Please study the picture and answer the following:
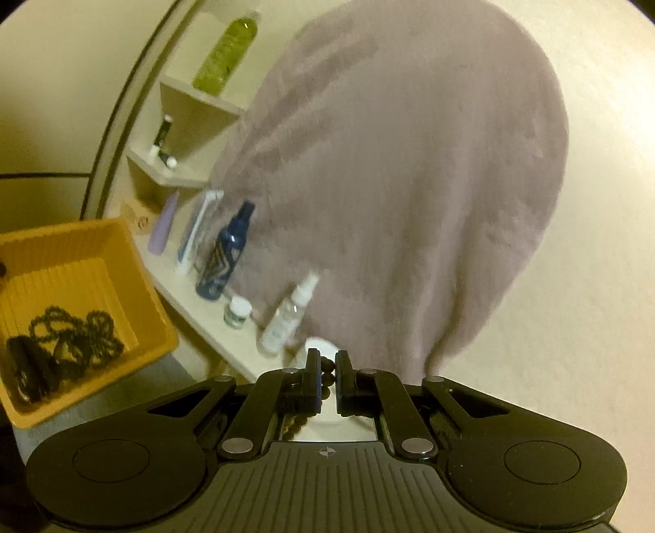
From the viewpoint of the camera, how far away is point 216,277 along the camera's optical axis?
1.369 feet

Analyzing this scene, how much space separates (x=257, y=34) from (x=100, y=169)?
43.8 cm

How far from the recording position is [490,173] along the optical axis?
311 millimetres

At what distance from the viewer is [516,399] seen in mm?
376

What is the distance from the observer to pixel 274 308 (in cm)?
43.0

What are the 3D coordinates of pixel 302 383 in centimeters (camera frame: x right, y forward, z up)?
(-0.6, 9.3, -3.1)

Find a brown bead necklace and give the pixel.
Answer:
[326,369]

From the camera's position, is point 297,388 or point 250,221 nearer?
point 297,388

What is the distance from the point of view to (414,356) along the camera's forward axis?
0.369 metres

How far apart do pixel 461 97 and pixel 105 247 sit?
1.771ft

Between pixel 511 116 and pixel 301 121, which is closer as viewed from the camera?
pixel 511 116

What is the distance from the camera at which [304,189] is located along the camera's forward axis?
0.388 m

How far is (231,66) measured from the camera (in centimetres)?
37.6

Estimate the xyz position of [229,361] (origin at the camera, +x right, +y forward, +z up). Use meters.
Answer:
(-0.115, 0.358, -0.094)

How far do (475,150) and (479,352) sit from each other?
0.269 meters

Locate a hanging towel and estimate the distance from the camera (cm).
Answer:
(409, 185), 34.6 cm

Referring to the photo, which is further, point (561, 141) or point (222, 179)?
point (222, 179)

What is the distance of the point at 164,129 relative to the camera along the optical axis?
1.333 feet

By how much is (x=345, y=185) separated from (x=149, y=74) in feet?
1.719
